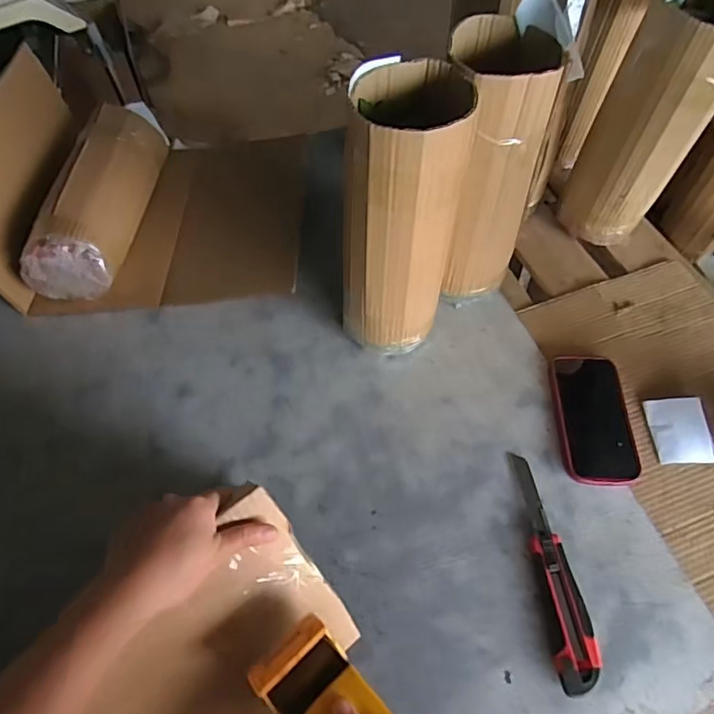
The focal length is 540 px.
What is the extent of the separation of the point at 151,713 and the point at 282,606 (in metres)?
0.121

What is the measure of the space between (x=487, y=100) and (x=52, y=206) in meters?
0.576

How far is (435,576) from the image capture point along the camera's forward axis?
1.798 feet

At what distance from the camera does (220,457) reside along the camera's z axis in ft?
2.059

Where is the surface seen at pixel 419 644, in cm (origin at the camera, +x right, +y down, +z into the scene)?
(6.0, 27.7, 51.7)

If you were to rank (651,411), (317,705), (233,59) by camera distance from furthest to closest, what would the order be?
(233,59), (651,411), (317,705)

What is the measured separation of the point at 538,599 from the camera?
52.1 centimetres

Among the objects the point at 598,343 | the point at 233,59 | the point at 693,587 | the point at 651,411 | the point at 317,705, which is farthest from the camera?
the point at 233,59

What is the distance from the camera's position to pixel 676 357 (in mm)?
661

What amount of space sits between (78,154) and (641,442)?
0.826 metres

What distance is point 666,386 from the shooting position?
64.0cm

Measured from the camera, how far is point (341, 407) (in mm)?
655

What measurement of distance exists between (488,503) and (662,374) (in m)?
0.272

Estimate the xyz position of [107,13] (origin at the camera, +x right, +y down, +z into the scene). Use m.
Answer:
(-0.786, -1.080, 1.692)

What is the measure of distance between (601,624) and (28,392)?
705 millimetres

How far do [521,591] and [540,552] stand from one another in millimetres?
42

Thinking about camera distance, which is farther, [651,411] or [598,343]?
[598,343]

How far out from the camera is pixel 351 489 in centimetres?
60.3

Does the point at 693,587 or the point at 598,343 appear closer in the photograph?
the point at 693,587

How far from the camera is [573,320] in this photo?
70.6 cm

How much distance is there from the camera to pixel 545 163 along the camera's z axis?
0.724m

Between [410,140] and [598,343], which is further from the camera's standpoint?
[598,343]

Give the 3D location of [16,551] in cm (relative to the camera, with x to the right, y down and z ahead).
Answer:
(-36.1, 20.6, 56.9)
